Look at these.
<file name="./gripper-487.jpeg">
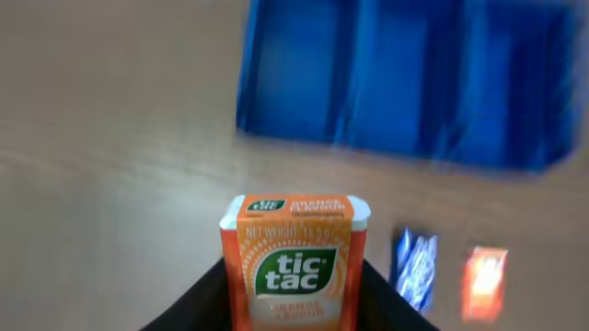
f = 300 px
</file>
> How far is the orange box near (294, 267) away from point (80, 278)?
about 0.293 m
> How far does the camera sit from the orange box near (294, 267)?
about 0.071 m
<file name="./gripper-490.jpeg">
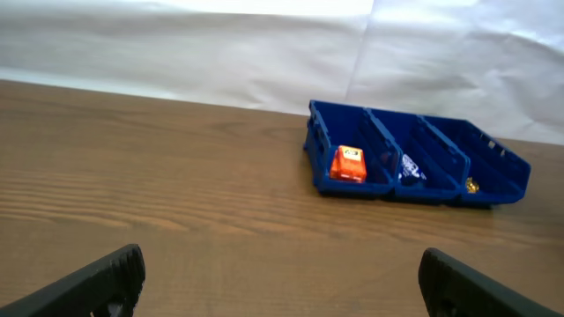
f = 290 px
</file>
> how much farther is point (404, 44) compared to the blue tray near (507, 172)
about 0.126 m
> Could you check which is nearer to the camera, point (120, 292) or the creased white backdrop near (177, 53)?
point (120, 292)
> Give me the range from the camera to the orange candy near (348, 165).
about 0.389 m
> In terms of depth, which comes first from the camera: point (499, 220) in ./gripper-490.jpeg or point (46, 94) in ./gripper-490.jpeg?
point (499, 220) in ./gripper-490.jpeg
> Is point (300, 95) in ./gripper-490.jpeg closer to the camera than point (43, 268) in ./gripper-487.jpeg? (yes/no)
no
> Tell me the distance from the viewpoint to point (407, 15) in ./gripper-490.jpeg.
about 0.506 m
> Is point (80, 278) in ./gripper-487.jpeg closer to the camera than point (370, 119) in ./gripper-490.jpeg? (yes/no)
yes
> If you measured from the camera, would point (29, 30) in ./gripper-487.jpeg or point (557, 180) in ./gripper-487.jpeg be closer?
point (29, 30) in ./gripper-487.jpeg
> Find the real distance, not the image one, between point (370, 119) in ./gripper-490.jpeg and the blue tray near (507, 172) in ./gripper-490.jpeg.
about 0.206 m
